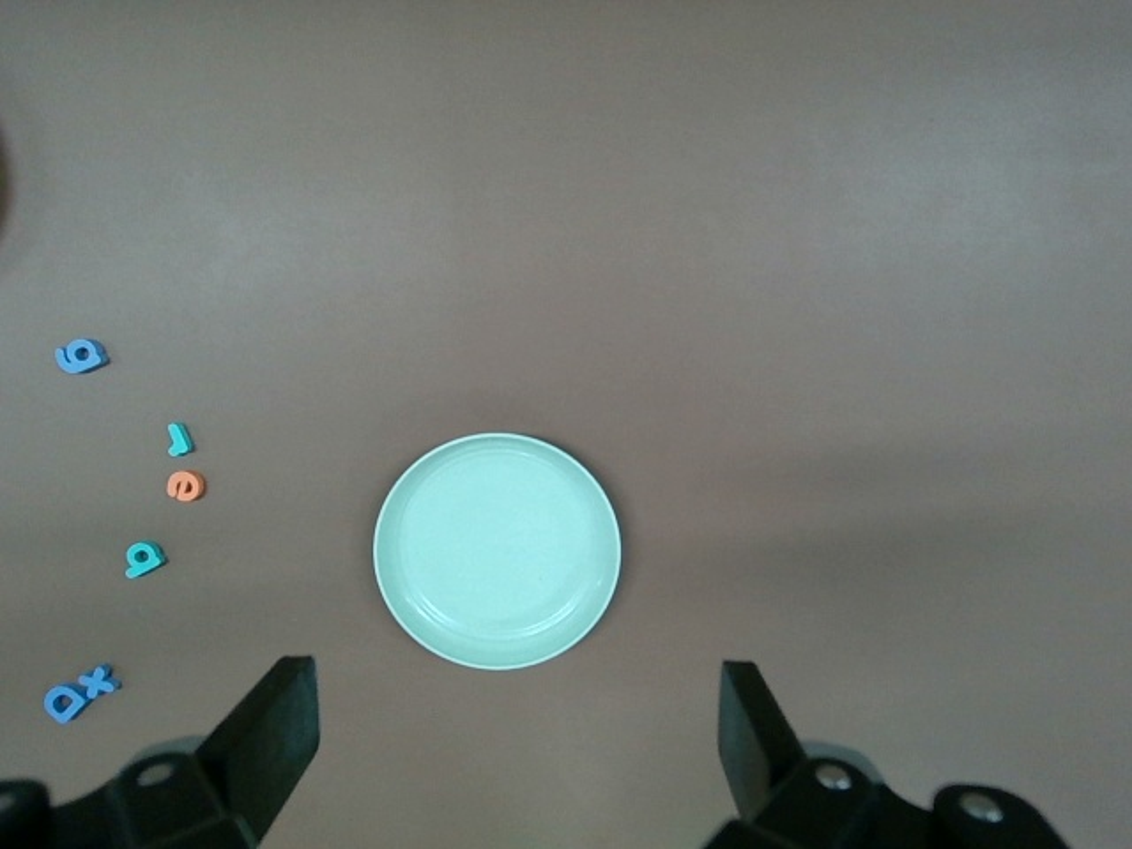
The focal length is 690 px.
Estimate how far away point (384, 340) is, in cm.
54.8
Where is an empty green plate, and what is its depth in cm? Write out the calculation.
Pixel: (499, 549)
Opposite edges: (374, 551), (621, 551)
Size in the image = 621 - 374 = 247 px
True size ≈ 19.9 cm
Depth = focal length * true size / size in the image = 690 * 19.9 / 247 = 55.6 cm
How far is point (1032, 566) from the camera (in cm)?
58.5
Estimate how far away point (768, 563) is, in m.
0.581
